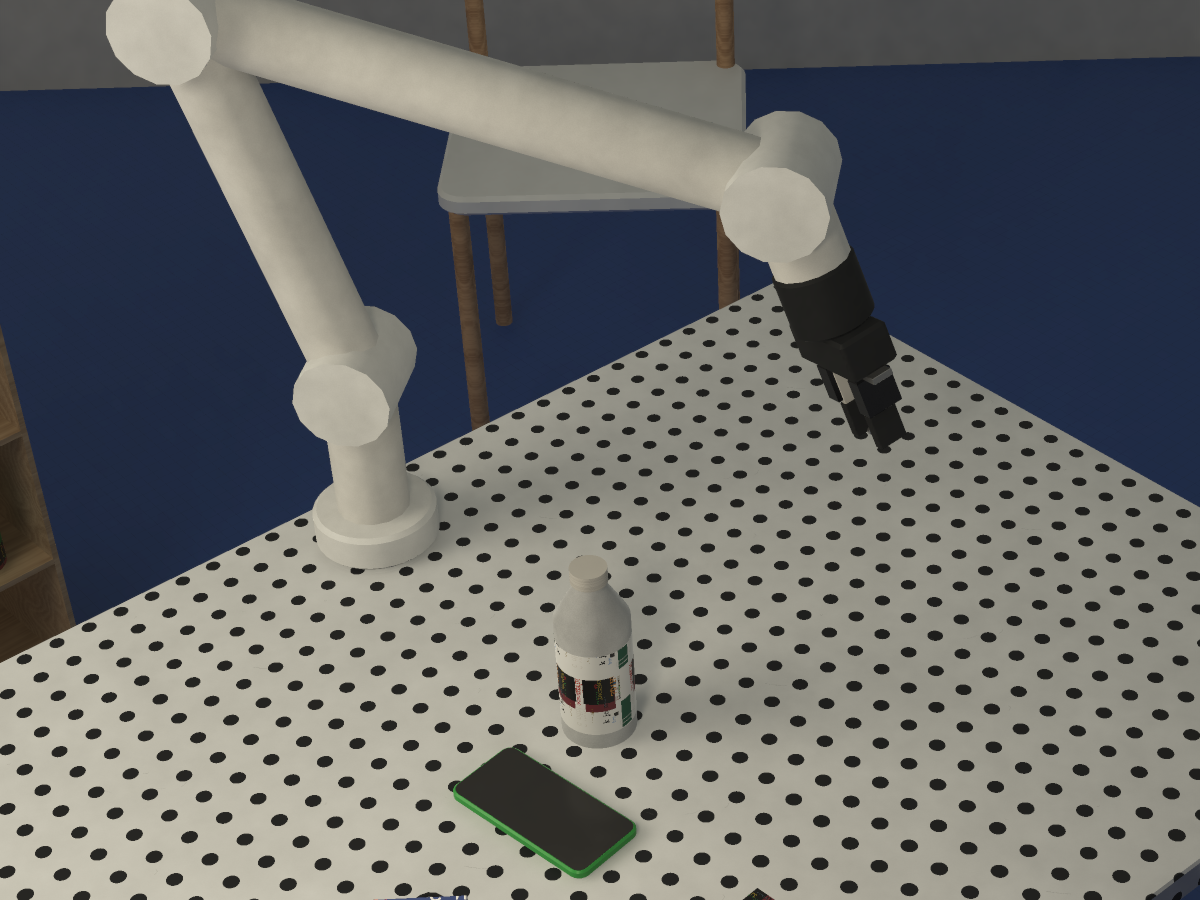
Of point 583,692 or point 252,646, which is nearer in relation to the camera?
point 583,692

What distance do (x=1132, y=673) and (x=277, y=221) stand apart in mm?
790

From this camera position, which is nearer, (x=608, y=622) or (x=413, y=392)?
(x=608, y=622)

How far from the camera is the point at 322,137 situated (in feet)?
14.084

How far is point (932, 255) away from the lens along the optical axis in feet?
12.516

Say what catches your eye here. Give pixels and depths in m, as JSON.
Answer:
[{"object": "bottle", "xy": [594, 658], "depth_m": 1.726}]

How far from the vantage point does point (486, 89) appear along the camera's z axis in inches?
67.66

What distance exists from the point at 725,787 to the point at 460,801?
0.681ft

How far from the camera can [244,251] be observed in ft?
12.975

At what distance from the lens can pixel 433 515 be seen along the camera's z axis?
1.997 metres

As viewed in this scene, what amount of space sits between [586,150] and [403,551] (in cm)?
44.1

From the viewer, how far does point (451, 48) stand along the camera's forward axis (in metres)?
1.735

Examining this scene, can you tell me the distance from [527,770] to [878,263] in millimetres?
2193

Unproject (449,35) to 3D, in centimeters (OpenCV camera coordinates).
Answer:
(-29.9, -82.4, 441.7)

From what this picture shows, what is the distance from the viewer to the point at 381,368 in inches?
74.23

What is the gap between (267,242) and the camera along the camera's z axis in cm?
182.2

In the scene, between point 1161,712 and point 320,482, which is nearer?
point 1161,712

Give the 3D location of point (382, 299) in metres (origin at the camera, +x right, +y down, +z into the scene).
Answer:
(-0.372, -0.257, 3.797)
